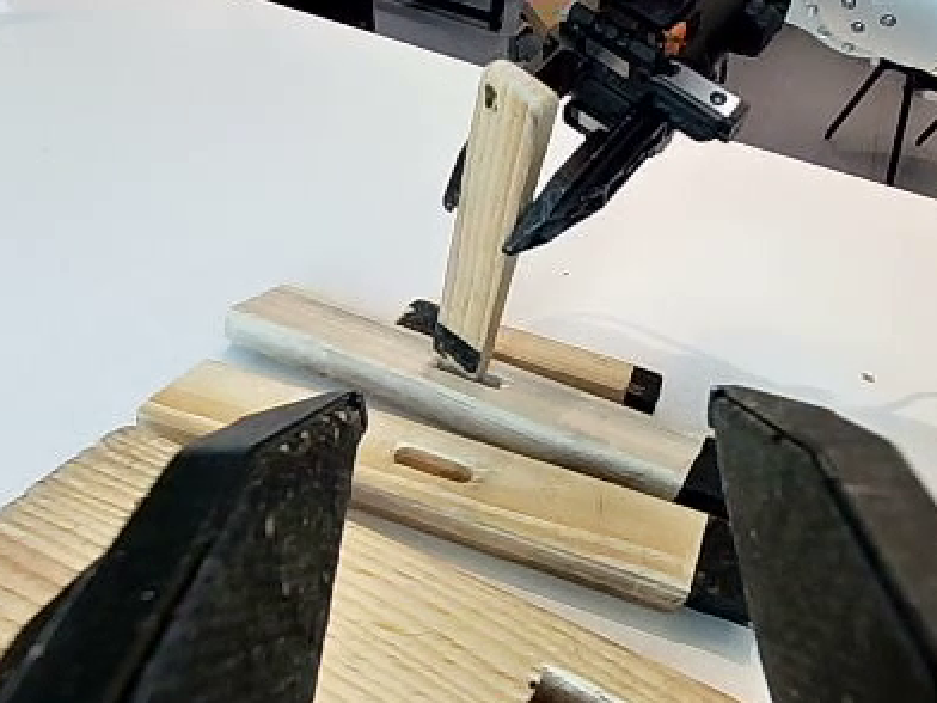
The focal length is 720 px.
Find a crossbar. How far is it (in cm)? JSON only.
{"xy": [495, 209], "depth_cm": 26.5}
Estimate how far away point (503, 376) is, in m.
0.309
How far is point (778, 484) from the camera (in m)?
0.077
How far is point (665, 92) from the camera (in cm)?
26.5
